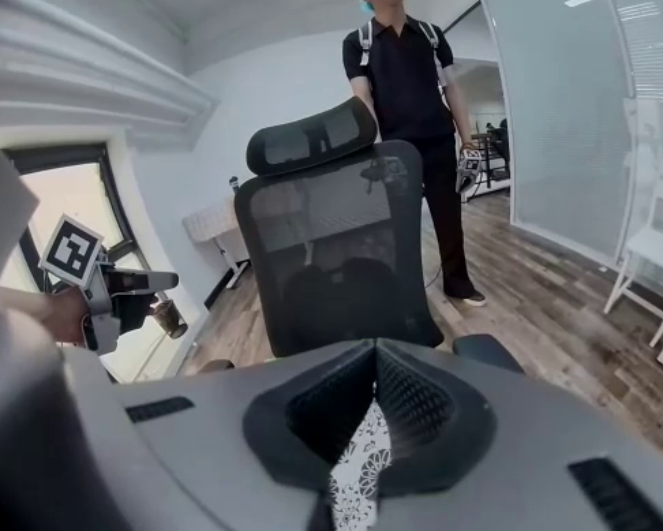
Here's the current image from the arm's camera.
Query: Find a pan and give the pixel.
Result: I don't see any pan in this image.
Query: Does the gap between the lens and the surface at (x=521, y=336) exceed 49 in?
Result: No.
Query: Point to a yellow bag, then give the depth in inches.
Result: I can't tell, because I don't see any yellow bag.
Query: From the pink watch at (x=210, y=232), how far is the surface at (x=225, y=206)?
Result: I can't tell, because I don't see any pink watch.
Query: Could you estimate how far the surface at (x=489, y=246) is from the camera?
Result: I'd say 55.6 in.
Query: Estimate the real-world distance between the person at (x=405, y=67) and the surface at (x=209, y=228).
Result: Straight line: 78.8 in.
